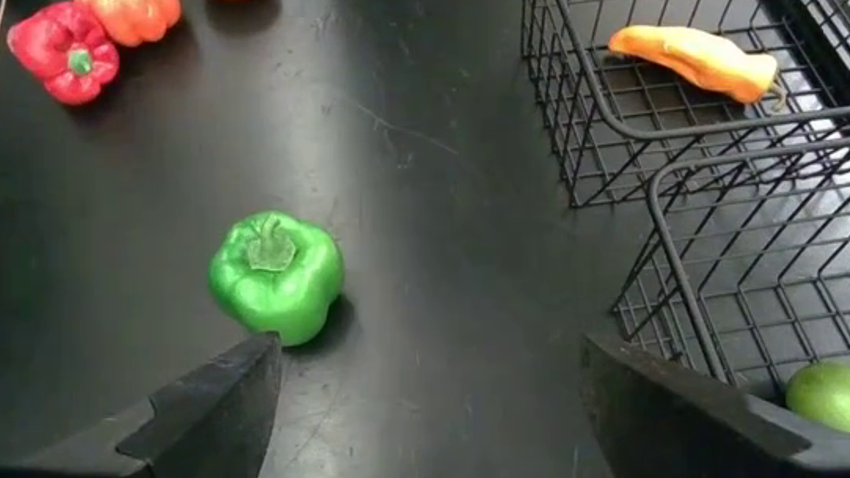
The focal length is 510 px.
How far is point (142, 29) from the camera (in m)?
0.437
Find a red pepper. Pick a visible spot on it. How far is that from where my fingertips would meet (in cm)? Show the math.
Where the fingertips would meet: pixel (443, 362), depth: about 10.9 cm
Red pepper: pixel (62, 47), depth: about 39.6 cm
Forward = object depth - fingertip depth = 39.6 - 10.9 = 28.7 cm
Right of the fingertips: about -27.1 cm
Down from the fingertips: about -19.7 cm
Total distance = sqrt(forward^2 + right^2 + down^2) = sqrt(28.7^2 + (-27.1)^2 + (-19.7)^2) = 44.1 cm
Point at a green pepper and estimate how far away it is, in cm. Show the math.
Pixel: (275, 275)
Edge pixels: (221, 248), (331, 301)
Size in the image = sqrt((331 - 221)^2 + (301 - 248)^2) = 122 px
Physical size: about 7.0 cm
Distance = focal length * physical size / size in the image = 510 * 7.0 / 122 = 29.3 cm
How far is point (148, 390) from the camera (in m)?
0.334
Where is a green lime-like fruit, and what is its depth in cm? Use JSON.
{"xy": [838, 395], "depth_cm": 27.6}
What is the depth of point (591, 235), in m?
0.368
